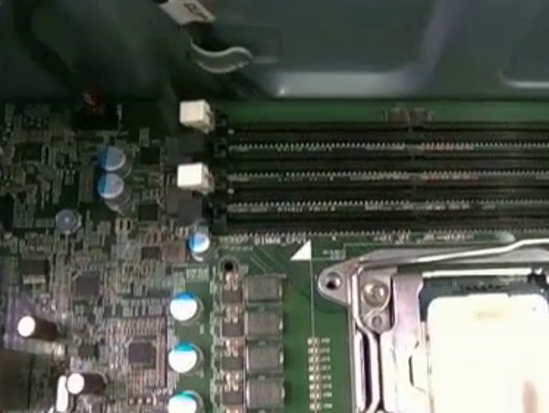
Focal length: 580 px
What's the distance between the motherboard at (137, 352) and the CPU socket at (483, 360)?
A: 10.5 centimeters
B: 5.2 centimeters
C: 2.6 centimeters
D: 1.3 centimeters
A
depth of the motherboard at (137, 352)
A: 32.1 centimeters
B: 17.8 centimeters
B
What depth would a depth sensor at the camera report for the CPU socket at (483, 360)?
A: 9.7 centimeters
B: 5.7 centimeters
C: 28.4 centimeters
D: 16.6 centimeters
D
